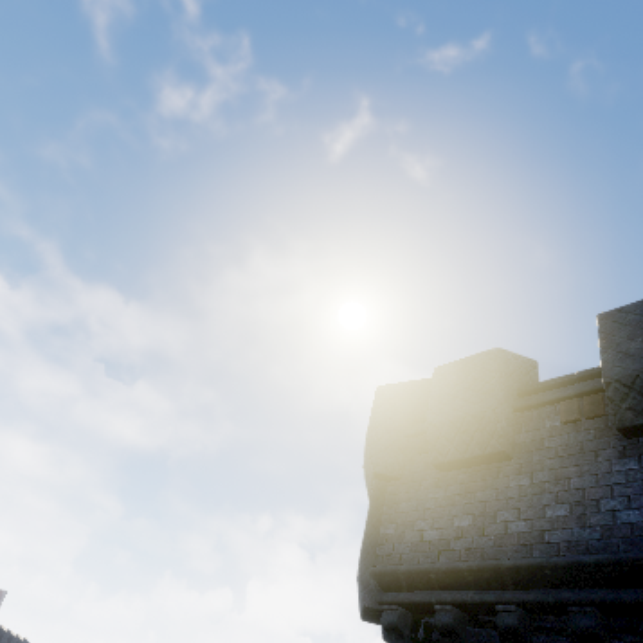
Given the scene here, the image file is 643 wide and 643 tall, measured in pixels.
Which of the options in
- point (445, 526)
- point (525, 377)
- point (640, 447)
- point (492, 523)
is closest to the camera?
point (640, 447)

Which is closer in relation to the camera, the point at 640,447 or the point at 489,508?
the point at 640,447

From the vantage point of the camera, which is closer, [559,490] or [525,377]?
[559,490]

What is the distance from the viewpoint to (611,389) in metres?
7.79

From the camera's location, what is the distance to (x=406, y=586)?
9.09 m

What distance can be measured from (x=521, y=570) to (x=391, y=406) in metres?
3.97

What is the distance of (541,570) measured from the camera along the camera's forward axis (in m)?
7.61

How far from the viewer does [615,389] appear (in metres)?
7.75

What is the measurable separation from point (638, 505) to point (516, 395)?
8.68 ft

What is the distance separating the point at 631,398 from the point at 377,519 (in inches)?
182

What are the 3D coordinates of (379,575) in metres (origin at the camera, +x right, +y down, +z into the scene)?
(0.91, 4.00, 9.44)

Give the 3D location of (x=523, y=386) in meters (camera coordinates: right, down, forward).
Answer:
(3.38, 1.07, 9.81)

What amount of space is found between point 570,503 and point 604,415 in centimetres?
132

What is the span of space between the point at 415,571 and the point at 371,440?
2.44 metres

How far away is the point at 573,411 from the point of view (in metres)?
8.48

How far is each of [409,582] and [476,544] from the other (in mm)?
1284

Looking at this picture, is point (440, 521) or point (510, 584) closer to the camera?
point (510, 584)

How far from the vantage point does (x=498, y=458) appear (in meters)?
8.93

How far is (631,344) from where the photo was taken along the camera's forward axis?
7.87m

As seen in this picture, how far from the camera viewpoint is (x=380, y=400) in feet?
36.9

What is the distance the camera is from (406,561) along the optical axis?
9236 millimetres

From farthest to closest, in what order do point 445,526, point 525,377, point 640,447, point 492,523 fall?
point 525,377
point 445,526
point 492,523
point 640,447

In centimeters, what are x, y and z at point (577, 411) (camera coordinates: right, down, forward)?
(368, 128, 844)
